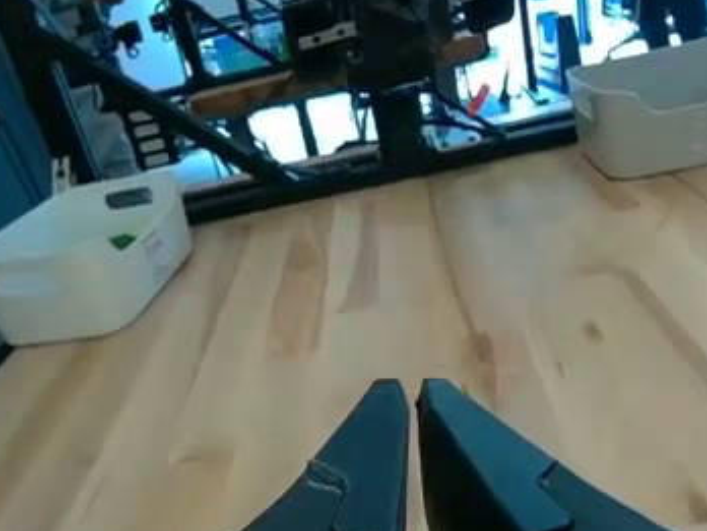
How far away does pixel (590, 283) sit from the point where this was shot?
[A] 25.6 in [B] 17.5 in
B
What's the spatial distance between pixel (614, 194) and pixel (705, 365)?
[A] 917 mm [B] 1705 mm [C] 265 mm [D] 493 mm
C
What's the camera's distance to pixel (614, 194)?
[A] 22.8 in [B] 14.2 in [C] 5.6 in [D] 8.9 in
A
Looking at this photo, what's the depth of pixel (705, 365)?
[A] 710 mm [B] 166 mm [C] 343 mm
C
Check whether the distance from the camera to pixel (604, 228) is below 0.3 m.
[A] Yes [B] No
B
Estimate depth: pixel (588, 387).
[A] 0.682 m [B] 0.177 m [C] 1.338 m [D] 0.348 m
D
